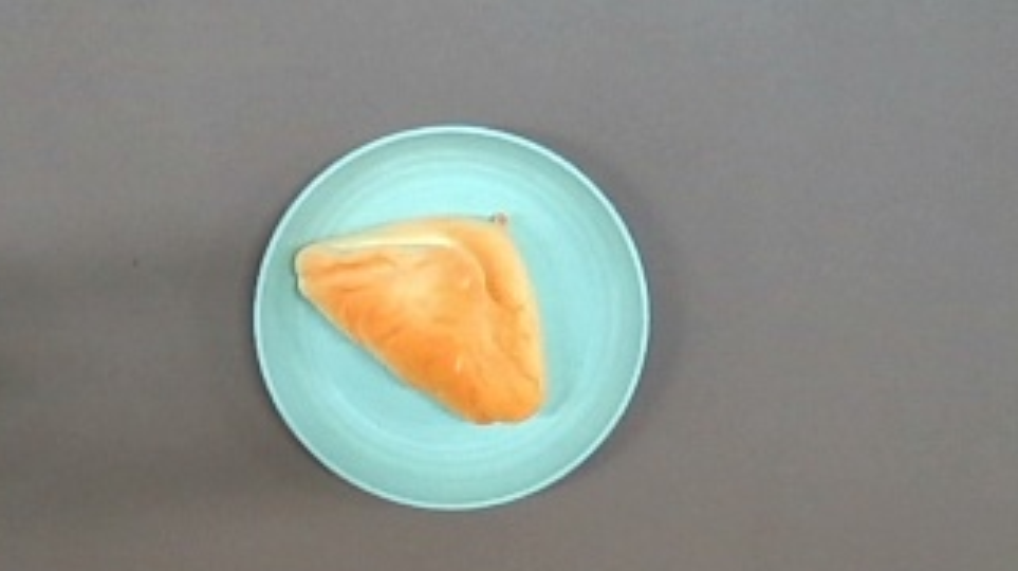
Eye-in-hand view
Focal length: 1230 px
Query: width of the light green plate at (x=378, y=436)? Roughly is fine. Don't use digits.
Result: Two hundred one millimetres.
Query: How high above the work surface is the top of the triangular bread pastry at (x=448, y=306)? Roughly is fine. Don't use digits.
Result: Forty millimetres.
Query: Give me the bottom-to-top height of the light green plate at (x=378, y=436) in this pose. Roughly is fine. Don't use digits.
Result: Sixteen millimetres.
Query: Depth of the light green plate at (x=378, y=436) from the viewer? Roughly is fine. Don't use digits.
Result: Six hundred forty-seven millimetres.
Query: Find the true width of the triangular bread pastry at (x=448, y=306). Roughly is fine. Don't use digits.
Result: Ninety-seven millimetres.
